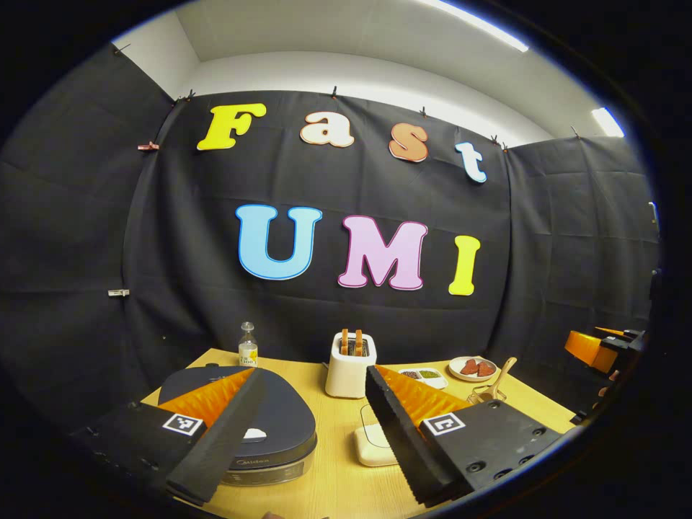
Out of point x=355, y=411 and point x=126, y=262, closest to the camera is point x=355, y=411.
Relative to the camera, point x=422, y=286 sits at a depth of 881 mm.
Comparing how far point x=503, y=286 and point x=246, y=269 are from the camera, the nearer is point x=246, y=269.
The distance between the lens and point x=295, y=135 is 878 mm.
